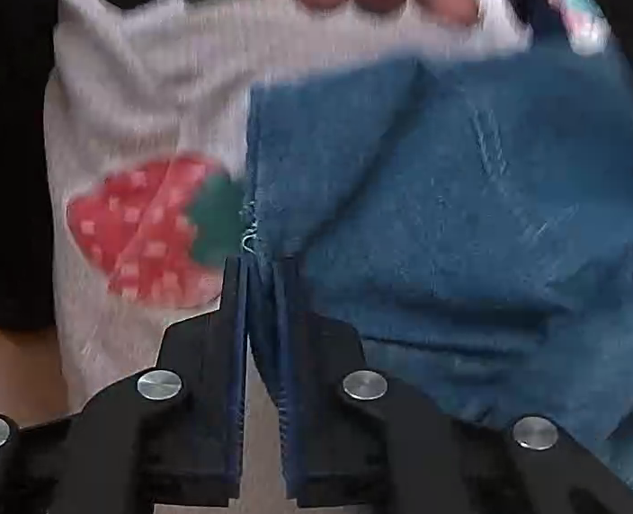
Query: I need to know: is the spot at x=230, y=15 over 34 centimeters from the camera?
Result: No
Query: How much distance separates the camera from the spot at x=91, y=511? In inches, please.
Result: Around 2.3 inches
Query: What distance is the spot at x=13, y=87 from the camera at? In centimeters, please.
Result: Around 18.5 centimeters
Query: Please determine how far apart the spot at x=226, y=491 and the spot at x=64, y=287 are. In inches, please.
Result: Around 4.3 inches
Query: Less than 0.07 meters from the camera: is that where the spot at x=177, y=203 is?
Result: No
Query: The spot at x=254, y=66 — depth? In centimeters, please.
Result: Around 18.2 centimeters
